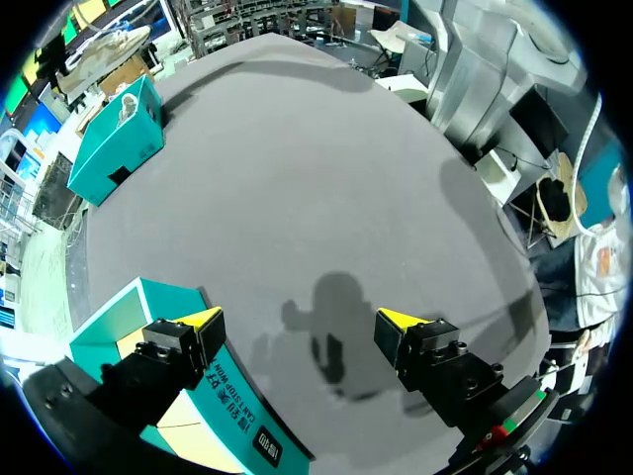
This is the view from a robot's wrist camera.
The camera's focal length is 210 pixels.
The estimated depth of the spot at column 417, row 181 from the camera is 35 centimeters.
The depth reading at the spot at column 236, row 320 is 29 centimeters.
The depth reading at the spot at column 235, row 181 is 37 centimeters.
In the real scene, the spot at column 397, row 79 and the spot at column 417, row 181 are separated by 86 centimeters, point to point.
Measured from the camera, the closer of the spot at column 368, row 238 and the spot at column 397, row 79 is the spot at column 368, row 238.
